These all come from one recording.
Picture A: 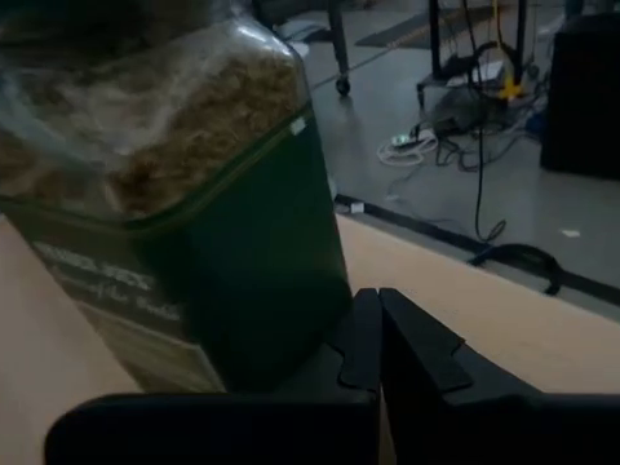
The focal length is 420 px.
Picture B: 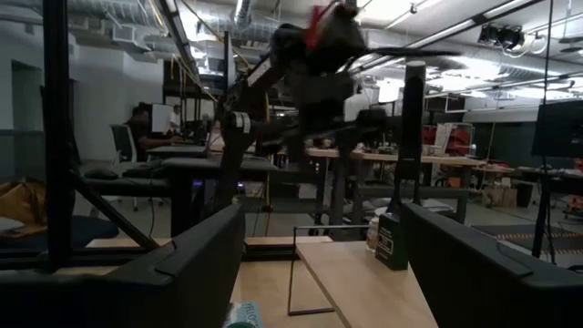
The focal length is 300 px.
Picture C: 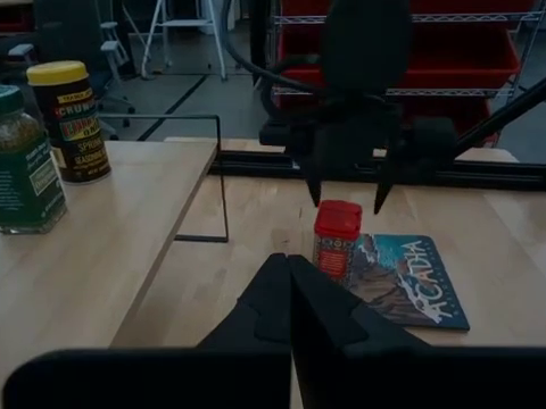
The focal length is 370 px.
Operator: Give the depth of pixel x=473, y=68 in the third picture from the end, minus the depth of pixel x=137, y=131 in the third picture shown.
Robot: -84.2cm.
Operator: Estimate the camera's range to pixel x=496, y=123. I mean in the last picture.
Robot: 60.5cm.
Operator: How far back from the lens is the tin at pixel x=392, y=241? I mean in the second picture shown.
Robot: 47.5cm.
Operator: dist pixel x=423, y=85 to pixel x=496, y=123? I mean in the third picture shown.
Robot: 147.4cm.
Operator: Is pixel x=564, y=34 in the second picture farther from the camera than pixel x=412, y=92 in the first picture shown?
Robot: Yes.
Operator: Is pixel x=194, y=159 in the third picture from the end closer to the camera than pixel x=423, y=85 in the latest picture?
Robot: Yes.
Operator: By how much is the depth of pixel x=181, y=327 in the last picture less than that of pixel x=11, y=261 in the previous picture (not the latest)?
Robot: 28.7cm.
